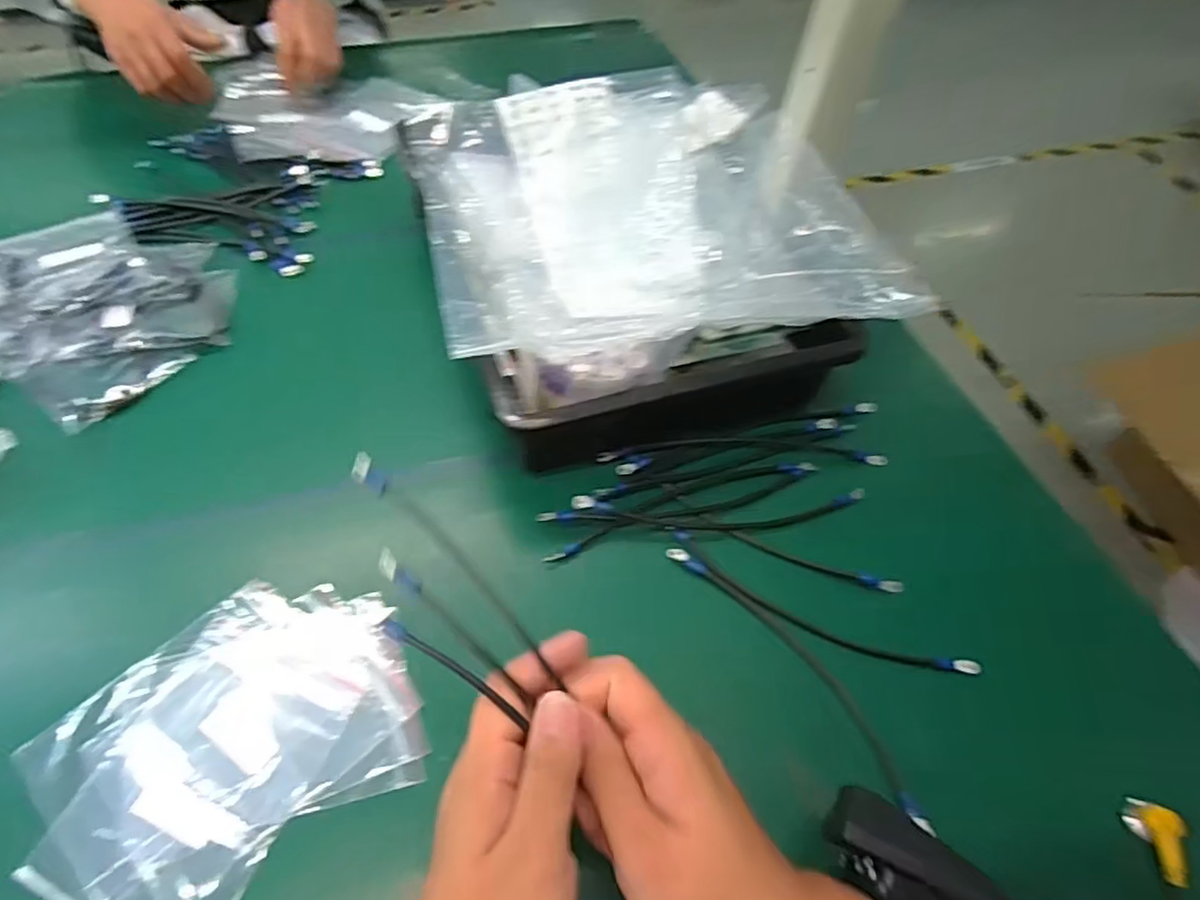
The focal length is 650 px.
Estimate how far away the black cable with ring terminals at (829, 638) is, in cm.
44.4
